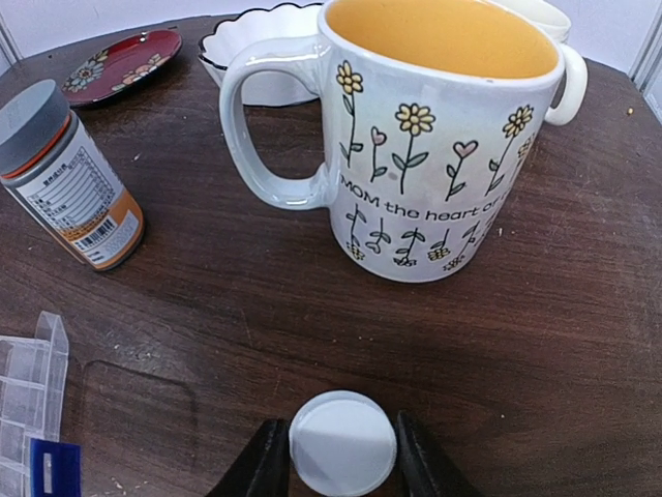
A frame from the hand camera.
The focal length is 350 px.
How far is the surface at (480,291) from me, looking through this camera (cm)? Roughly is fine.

The surface at (480,291) lies at roughly 18 centimeters from the camera.

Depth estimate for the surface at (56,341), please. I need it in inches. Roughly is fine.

In this image, the depth of the surface at (56,341) is roughly 6 inches.

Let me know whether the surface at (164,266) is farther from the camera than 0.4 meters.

nope

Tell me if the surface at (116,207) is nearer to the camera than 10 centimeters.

nope

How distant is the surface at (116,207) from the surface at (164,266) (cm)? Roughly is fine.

The distance separating the surface at (164,266) and the surface at (116,207) is roughly 4 centimeters.

